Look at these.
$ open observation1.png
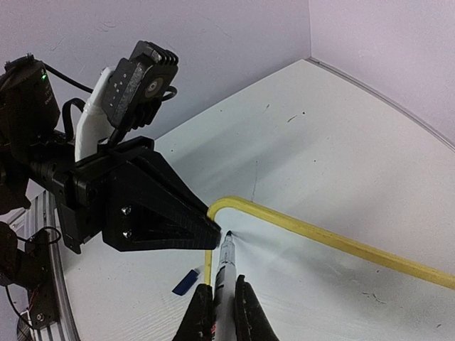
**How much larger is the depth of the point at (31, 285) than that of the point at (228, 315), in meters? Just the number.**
0.236

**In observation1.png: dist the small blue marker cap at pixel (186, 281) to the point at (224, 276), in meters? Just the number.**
0.237

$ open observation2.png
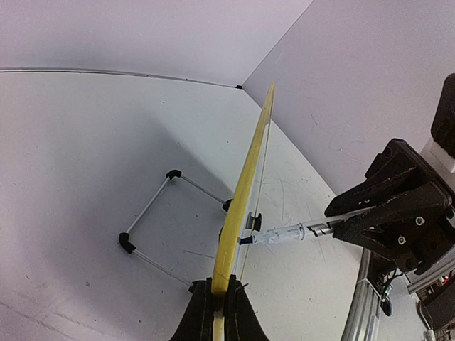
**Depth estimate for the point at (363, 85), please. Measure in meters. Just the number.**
0.682

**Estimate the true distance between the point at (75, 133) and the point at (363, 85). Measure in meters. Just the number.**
0.814

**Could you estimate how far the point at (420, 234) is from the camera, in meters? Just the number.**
0.132

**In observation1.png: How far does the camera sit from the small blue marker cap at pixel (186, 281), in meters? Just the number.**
0.305

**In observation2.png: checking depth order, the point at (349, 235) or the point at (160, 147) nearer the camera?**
point at (349, 235)

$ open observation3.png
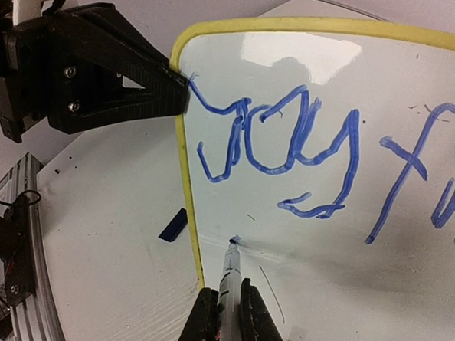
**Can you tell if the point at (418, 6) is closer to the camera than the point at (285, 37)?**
Nope.

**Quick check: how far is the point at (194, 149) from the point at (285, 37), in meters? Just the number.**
0.073

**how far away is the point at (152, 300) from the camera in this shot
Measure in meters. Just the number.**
0.242

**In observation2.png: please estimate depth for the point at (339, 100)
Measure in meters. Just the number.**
0.743

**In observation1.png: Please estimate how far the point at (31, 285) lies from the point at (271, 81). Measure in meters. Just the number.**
0.650

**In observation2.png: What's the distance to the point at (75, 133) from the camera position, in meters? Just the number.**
0.317

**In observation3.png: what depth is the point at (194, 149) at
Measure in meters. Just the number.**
0.137

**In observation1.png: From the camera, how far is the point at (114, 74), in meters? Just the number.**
0.127

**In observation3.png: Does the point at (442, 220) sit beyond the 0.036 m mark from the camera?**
Yep.

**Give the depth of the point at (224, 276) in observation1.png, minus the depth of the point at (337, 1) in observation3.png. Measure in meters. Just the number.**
-0.391

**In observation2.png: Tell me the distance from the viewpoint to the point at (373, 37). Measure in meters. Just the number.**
0.624

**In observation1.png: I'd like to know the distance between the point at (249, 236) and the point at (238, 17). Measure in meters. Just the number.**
0.462

